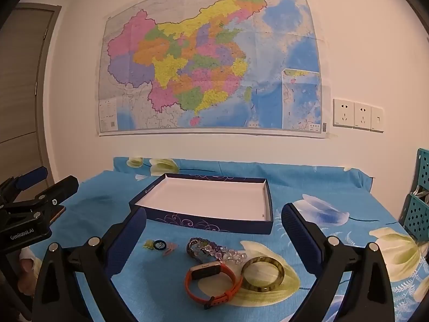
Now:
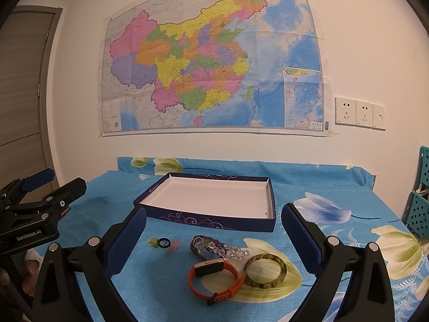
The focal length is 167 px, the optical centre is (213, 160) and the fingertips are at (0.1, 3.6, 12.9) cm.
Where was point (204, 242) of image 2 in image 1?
[200, 245]
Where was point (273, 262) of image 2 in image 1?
[271, 266]
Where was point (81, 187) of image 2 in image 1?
[74, 185]
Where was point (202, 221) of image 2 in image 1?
[199, 223]
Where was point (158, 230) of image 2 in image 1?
[154, 232]
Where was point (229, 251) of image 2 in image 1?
[226, 254]
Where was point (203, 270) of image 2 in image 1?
[200, 273]
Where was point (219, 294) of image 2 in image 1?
[216, 298]
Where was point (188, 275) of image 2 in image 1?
[185, 278]
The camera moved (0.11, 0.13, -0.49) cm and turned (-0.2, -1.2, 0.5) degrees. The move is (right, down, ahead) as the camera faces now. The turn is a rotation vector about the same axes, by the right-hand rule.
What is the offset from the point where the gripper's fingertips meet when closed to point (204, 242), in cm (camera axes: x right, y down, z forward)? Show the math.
In image 1: (200, 245)
Lens distortion: small
Corrected for the turn = (200, 245) rotated by (0.2, 1.2, -0.5) degrees = (204, 244)
Shift in y = 244 - 242 = 2 px, too small to triangulate
Estimated depth ≈ 24.9 cm
Right of the camera ≈ -1.4 cm
Down from the camera ≈ 13.4 cm
From the fingertips = (right, down, depth) - fingertips = (-1.4, 13.4, 24.9) - (0.1, 3.6, 12.9) = (-1.5, 9.8, 12.0) cm
Would closing now pinch that exact spot? no
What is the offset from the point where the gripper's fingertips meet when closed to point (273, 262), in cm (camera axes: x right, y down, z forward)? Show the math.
In image 1: (271, 266)
Lens distortion: too large to triangulate
Estimated depth ≈ 20.3 cm
Right of the camera ≈ 9.1 cm
Down from the camera ≈ 15.3 cm
From the fingertips = (right, down, depth) - fingertips = (9.1, 15.3, 20.3) - (0.1, 3.6, 12.9) = (9.0, 11.7, 7.4) cm
Would closing now pinch that exact spot? no
